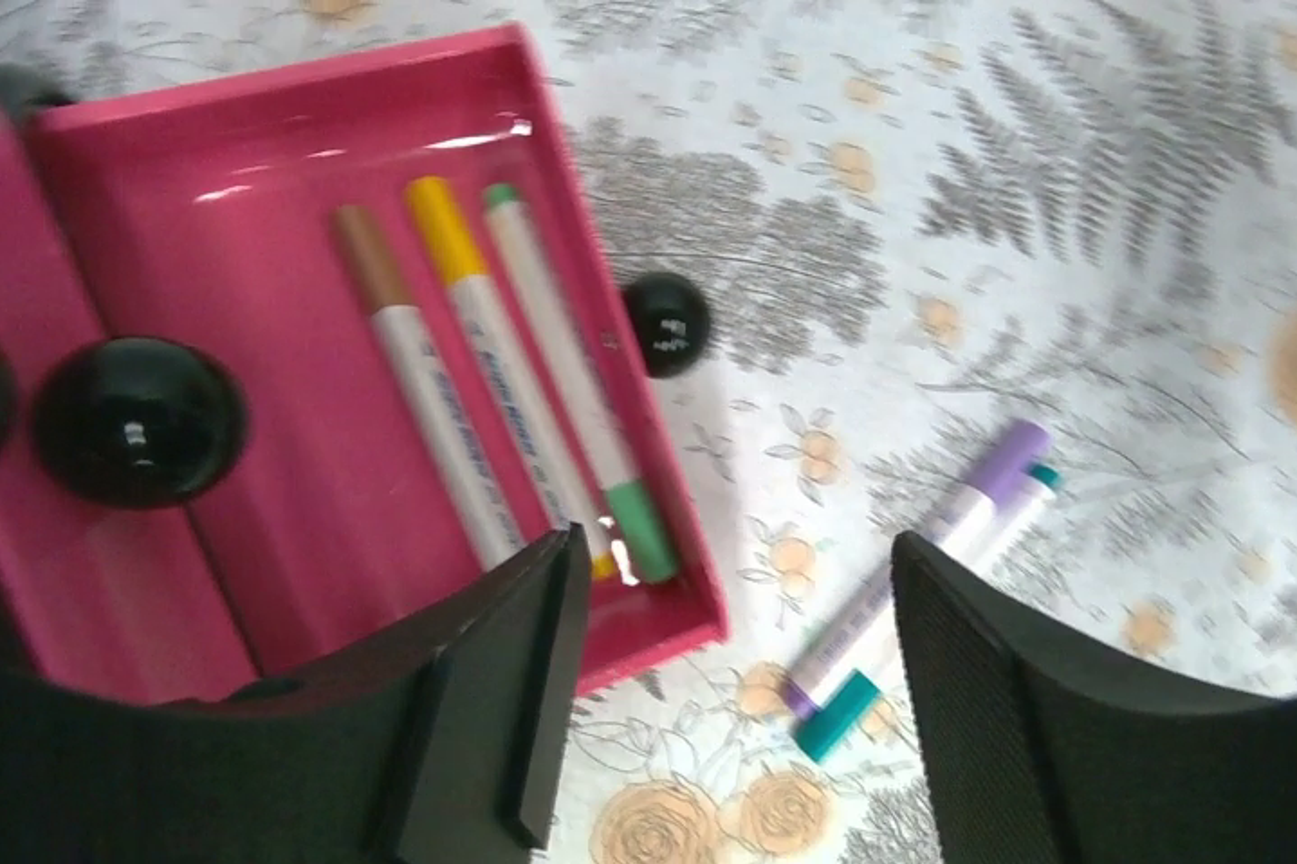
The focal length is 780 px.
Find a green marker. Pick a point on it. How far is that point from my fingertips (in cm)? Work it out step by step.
Where the fingertips would meet: pixel (735, 539), depth ~ 14.9 cm
Green marker: pixel (574, 415), depth ~ 22.4 cm
Ahead = object depth - fingertip depth = 22.4 - 14.9 = 7.5 cm
Right of the fingertips ~ -4.7 cm
Down from the fingertips ~ -2.6 cm
Straight-line distance = sqrt(ahead**2 + right**2 + down**2) = sqrt(7.5**2 + (-4.7)**2 + (-2.6)**2) = 9.2 cm
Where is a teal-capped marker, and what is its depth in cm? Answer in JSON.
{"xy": [839, 715], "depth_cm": 24.3}
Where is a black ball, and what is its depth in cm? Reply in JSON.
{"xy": [664, 325], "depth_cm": 21.2}
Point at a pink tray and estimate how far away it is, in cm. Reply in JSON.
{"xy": [195, 235], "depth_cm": 21.2}
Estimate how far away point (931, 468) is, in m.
0.260
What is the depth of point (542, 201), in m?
0.227
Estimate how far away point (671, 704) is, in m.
0.243
